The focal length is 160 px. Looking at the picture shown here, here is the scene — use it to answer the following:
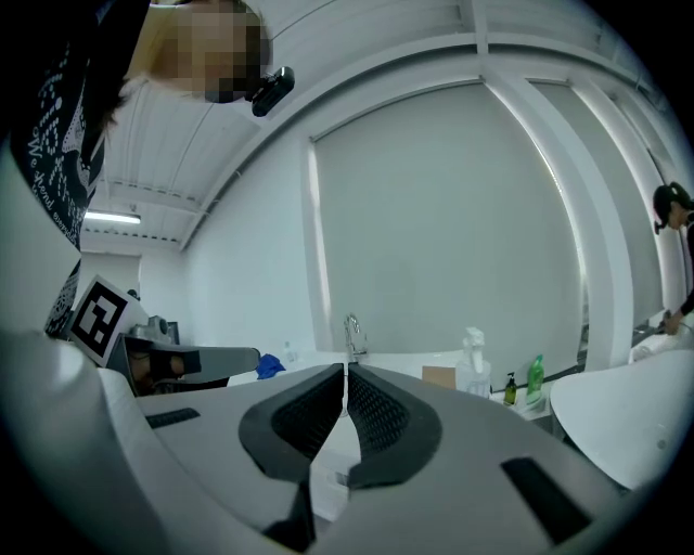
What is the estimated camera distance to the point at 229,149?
4.134 ft

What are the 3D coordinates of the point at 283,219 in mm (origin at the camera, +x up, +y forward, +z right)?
(459, 1068, -448)

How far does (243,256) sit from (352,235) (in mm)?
1017

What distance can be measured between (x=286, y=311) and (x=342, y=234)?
0.615 metres

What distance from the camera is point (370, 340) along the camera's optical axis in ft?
3.034

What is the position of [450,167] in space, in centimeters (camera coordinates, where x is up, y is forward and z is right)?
(65.9, 71.1, 58.4)

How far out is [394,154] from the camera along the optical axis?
86.2 cm

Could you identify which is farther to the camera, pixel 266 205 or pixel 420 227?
pixel 266 205

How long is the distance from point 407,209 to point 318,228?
597 millimetres

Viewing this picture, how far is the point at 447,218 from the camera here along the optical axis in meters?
0.739

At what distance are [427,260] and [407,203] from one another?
1.145 ft

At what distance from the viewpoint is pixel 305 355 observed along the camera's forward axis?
35.71 inches

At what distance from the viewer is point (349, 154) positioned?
3.329 ft

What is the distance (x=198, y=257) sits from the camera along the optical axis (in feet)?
6.829

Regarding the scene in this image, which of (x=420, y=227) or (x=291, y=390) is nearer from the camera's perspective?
(x=291, y=390)

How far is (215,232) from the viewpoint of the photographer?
1.735 meters

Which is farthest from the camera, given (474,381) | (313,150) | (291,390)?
(313,150)
